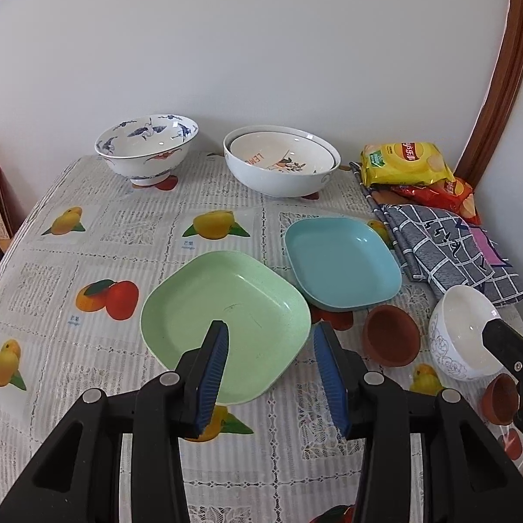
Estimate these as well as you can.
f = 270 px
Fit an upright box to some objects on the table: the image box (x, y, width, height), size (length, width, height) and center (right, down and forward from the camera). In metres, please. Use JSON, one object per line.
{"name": "small brown bowl", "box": [362, 304, 58, 63], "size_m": [0.071, 0.065, 0.028], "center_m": [0.135, 0.086, 0.259]}

